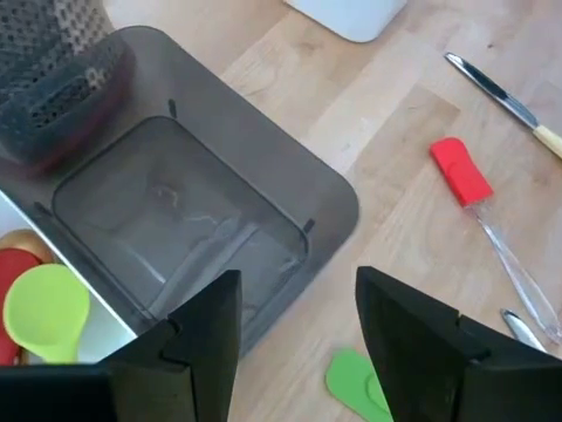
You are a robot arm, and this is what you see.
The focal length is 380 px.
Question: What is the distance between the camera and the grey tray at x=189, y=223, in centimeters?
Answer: 27.4 cm

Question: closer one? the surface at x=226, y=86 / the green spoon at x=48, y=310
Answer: The green spoon at x=48, y=310

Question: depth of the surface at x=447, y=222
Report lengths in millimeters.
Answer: 301 mm

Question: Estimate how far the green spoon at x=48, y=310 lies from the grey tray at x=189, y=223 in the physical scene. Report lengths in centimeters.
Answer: 10.9 cm

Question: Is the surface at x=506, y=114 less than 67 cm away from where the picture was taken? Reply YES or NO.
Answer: YES

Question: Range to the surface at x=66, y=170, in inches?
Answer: 10.7 in

